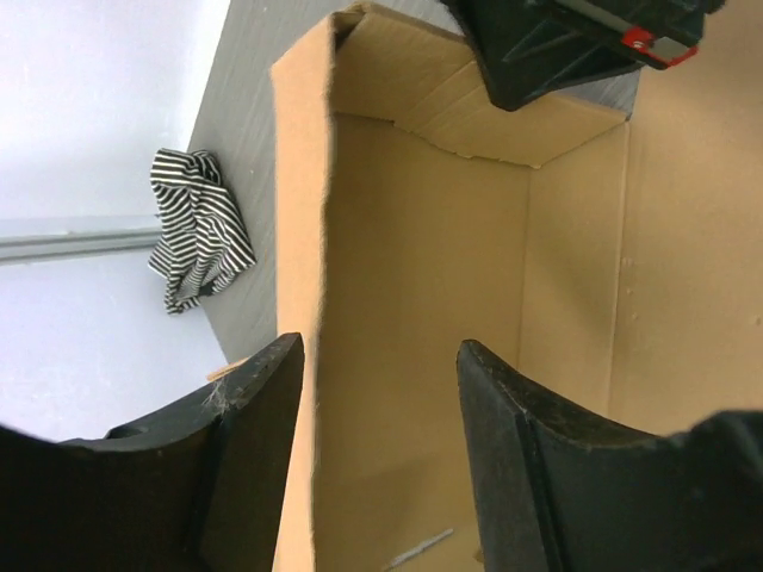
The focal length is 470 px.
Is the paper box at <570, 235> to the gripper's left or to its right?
That's right.
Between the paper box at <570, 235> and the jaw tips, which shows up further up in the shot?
In the shot, the paper box at <570, 235> appears further up.
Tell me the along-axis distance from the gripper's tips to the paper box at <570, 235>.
Approximately 12.9 cm.
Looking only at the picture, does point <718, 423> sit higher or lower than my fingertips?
In the picture, point <718, 423> appears lower than the fingertips.
